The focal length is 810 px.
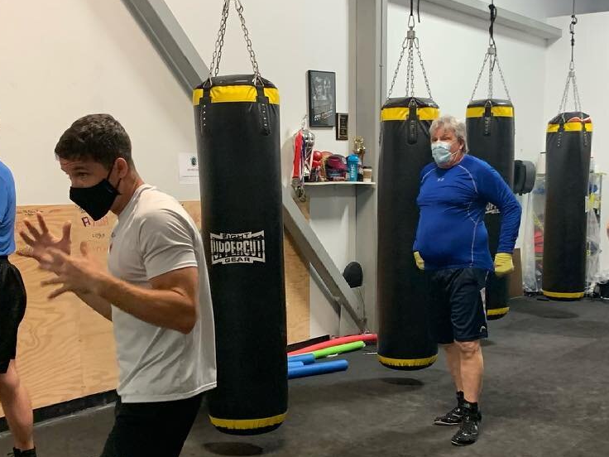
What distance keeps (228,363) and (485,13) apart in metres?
5.61

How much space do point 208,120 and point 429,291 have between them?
143 cm

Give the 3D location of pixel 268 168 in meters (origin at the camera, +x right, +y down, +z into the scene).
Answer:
(-0.17, -0.29, 4.01)

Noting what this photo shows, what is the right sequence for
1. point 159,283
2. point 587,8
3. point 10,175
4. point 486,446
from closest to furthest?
point 159,283 → point 10,175 → point 486,446 → point 587,8

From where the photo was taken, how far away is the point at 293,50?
6.11m

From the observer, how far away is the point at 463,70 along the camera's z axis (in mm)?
8178

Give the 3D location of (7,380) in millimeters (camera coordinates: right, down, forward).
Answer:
(-1244, 639, 3395)

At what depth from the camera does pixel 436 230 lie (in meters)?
4.21

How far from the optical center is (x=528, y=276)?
29.1 feet

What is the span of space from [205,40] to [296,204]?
136 cm

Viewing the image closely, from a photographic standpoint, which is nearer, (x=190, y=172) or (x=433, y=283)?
(x=433, y=283)

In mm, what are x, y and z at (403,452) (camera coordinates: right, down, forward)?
(489, 1105, 3933)

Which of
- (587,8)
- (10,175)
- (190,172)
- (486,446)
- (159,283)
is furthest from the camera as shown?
(587,8)

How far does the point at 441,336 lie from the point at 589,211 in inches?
207

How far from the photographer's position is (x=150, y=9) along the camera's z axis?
4976 mm

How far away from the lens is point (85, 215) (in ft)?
15.7

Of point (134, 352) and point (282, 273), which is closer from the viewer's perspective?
point (134, 352)

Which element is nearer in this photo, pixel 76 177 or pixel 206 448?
pixel 76 177

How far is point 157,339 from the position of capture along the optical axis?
1989 mm

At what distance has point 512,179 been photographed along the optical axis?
273 inches

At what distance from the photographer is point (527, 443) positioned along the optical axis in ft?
13.2

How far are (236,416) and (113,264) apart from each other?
6.76 ft

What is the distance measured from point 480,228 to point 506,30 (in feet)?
17.1
